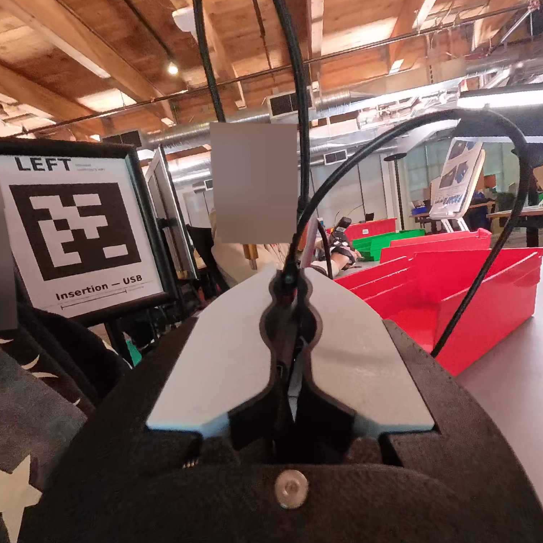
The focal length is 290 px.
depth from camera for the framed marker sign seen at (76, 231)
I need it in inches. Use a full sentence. Seen from the camera, the framed marker sign seen at (76, 231) lies at a depth of 20.7 inches.
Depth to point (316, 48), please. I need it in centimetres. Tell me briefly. From the lens, point (316, 48) is about 381.1 centimetres away.
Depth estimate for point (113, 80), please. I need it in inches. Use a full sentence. In this image, the depth of point (113, 80) is roughly 148.6 inches.
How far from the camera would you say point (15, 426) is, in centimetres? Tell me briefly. The range from the camera to point (15, 426) is 20.8 centimetres.
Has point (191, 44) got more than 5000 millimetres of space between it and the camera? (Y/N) N
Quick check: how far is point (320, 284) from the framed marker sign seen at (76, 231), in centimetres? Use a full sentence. Taking depth into account, point (320, 284) and the framed marker sign seen at (76, 231) are 54.6 centimetres apart.
